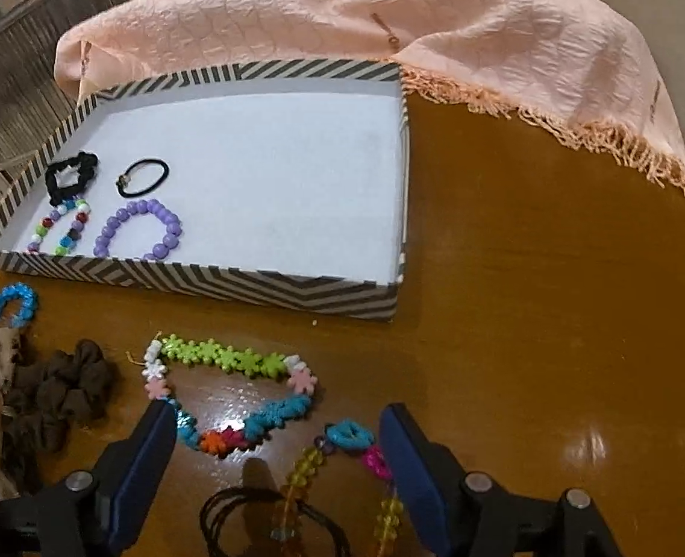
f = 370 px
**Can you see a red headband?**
No.

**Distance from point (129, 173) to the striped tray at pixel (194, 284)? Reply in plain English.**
From the striped tray at pixel (194, 284) to point (129, 173) it is 162 mm.

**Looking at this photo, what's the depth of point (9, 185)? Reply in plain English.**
From where the picture was taken, point (9, 185) is about 896 mm away.

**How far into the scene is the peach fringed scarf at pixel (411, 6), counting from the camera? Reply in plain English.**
The peach fringed scarf at pixel (411, 6) appears at a camera distance of 299 mm.

